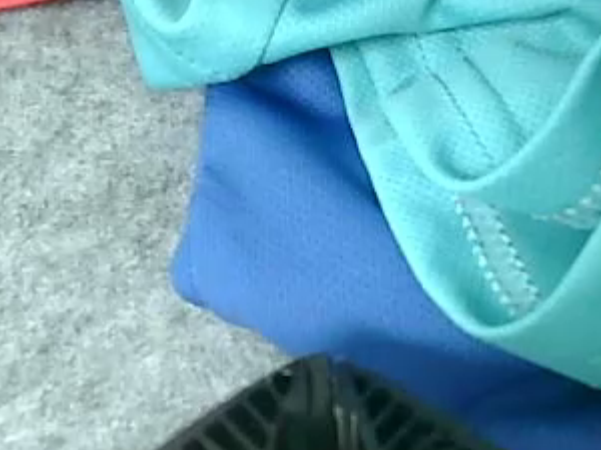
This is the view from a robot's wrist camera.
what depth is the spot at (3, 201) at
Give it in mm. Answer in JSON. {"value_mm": 177}
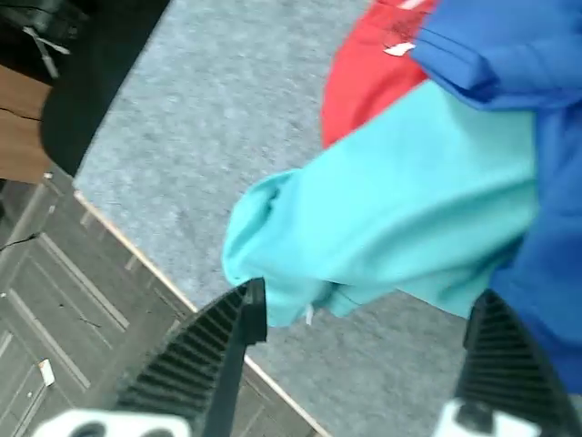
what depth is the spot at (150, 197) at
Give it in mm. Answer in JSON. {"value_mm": 344}
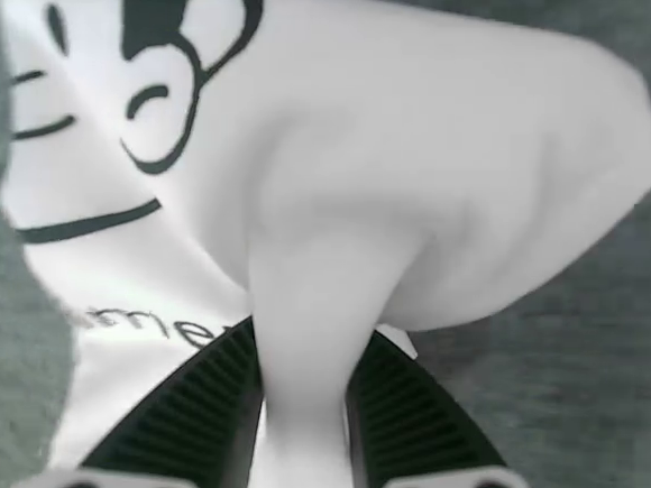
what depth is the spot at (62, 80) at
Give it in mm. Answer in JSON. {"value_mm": 139}
